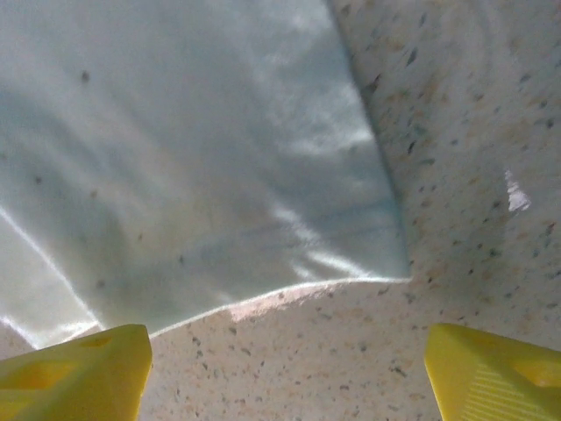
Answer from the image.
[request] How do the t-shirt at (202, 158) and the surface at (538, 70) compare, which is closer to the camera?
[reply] the surface at (538, 70)
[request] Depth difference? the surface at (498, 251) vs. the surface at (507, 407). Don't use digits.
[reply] three centimetres
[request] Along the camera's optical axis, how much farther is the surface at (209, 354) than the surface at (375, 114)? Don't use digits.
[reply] five centimetres
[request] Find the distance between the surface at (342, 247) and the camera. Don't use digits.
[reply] ten centimetres
